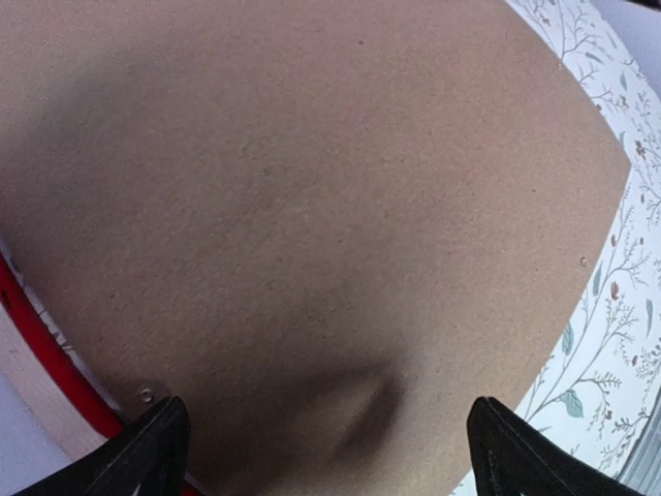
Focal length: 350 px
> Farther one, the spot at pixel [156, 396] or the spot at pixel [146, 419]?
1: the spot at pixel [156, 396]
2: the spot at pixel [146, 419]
1
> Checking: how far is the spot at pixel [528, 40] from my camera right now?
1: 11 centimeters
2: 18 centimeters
2
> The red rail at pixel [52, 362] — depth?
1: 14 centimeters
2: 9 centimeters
2
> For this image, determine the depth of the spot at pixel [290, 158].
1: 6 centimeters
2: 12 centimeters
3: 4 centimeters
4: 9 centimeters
2
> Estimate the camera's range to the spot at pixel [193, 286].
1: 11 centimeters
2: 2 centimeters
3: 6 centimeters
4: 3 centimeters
1
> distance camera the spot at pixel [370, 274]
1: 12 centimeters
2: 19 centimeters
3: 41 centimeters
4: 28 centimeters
1
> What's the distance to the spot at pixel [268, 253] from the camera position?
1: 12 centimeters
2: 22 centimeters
1
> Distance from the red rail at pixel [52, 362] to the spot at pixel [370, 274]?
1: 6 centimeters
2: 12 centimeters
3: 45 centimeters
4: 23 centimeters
2
